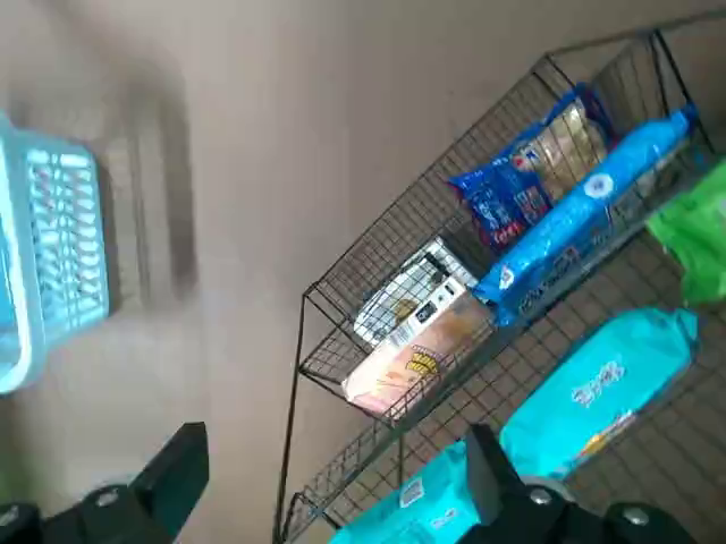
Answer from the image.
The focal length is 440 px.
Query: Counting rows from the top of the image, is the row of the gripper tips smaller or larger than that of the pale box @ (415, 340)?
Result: Larger
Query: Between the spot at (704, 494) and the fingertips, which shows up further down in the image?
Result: The spot at (704, 494)
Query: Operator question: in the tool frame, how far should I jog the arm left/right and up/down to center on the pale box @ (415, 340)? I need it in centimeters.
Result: right: 5.5; down: 3.6
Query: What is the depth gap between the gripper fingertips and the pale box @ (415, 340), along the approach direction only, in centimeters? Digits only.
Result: 25.0
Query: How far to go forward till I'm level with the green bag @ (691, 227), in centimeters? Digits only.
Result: 5.0
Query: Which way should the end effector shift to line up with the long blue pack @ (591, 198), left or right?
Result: right
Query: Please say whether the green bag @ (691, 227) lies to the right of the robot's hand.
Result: Yes
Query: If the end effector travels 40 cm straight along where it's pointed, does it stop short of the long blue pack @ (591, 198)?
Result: No
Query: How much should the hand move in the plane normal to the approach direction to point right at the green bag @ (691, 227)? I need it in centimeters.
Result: right: 15.6; up: 7.0
